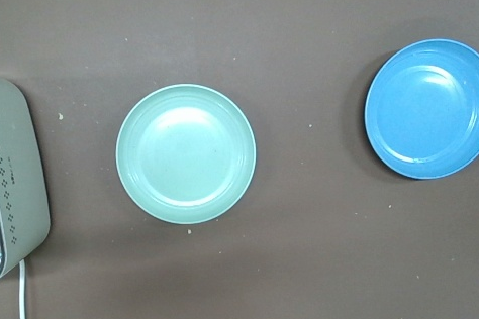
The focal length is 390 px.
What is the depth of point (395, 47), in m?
0.564
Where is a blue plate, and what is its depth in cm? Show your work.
Position in the image: (433, 100)
Opposite edges: (432, 39), (432, 178)
Size in pixels = 178 - 39 = 139 px
True size ≈ 19.7 cm
Distance = focal length · true size / size in pixels = 390 · 19.7 / 139 = 55.3 cm
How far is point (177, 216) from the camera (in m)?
0.578
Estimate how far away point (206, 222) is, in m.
0.597
